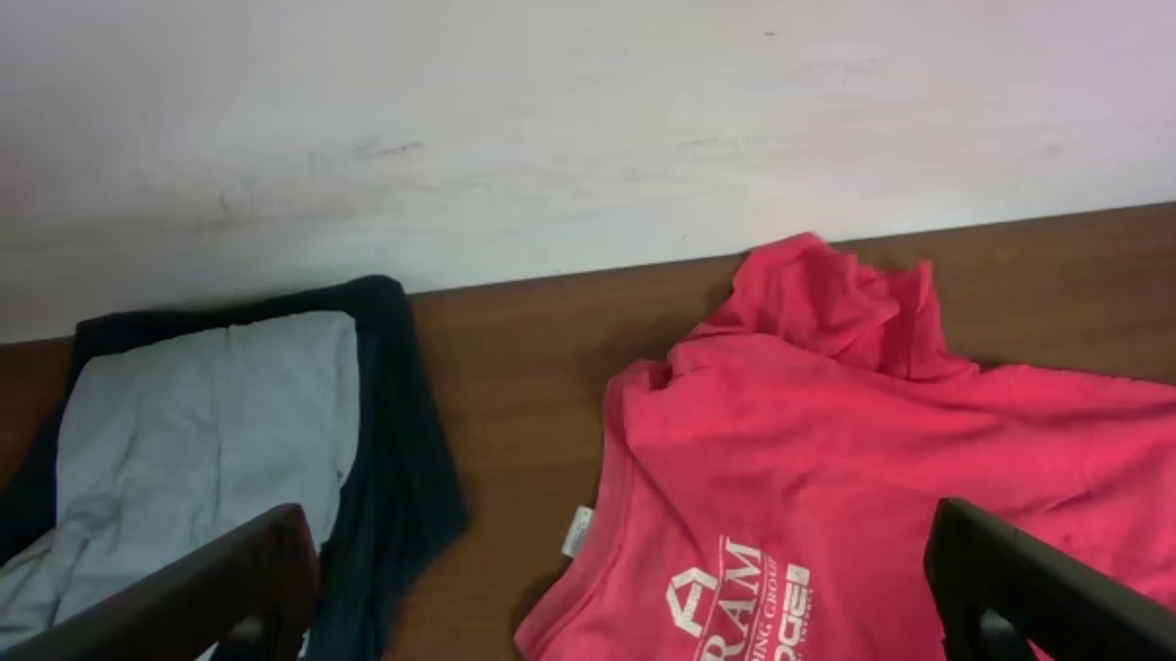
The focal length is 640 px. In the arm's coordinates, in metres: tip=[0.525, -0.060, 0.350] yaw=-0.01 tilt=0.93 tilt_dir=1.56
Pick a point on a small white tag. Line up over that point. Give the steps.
Small white tag: at (578, 531)
Going straight down, the gripper lands at: (619, 613)
Gap right in the image ≈ -0.030 m
Gap up in the image ≈ 0.051 m
Image right, in the arm's axes = (cos(yaw), sin(yaw)) = (cos(-0.01), sin(-0.01)) = (1.000, -0.010)
Image up, in the arm's axes = (-sin(yaw), cos(yaw)) = (0.010, 1.000)
Move = gap right × image right + gap up × image up = -0.030 × (1.000, -0.010) + 0.051 × (0.010, 1.000) = (-0.029, 0.051) m
Target = tip + move = (0.525, -0.060) + (-0.029, 0.051) = (0.496, -0.009) m
Length of the move = √((-0.029)² + 0.051²) = 0.059 m
Lined up before the move (within 0.02 m)? 0.059 ≥ 0.02, so no
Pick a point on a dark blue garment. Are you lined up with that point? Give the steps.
Dark blue garment: at (400, 521)
Going straight down, the gripper lands at: (619, 613)
Gap right in the image ≈ -0.147 m
Gap up in the image ≈ 0.053 m
Image right, in the arm's axes = (cos(yaw), sin(yaw)) = (cos(-0.01), sin(-0.01)) = (1.000, -0.010)
Image up, in the arm's axes = (-sin(yaw), cos(yaw)) = (0.010, 1.000)
Move = gap right × image right + gap up × image up = -0.147 × (1.000, -0.010) + 0.053 × (0.010, 1.000) = (-0.146, 0.054) m
Target = tip + move = (0.525, -0.060) + (-0.146, 0.054) = (0.379, -0.006) m
Length of the move = √((-0.146)² + 0.054²) = 0.156 m
Lined up (within 0.02 m)? 0.156 ≥ 0.02, so no
